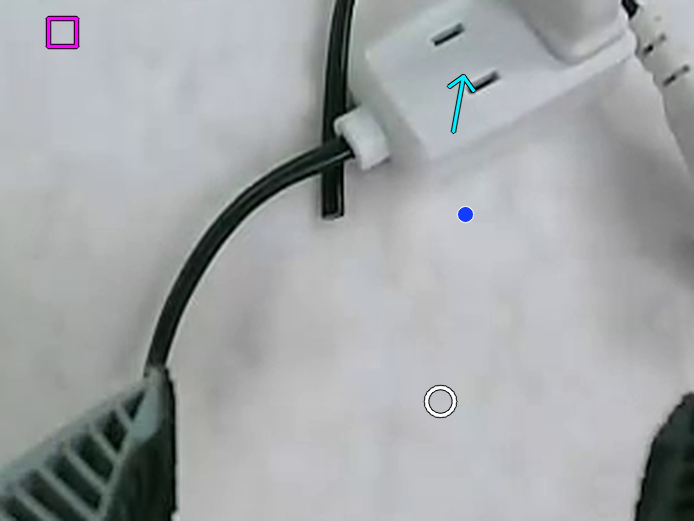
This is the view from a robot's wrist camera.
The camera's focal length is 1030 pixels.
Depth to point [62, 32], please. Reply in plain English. Its depth is about 21.3 cm.
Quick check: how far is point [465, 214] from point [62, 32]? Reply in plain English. 9.3 cm
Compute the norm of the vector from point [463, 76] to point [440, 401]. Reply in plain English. Approximately 6.0 cm.
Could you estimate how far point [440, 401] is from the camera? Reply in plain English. 19.5 cm or so.
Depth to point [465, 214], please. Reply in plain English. It's about 20.6 cm away.
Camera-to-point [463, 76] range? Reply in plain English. 19.1 cm or so.
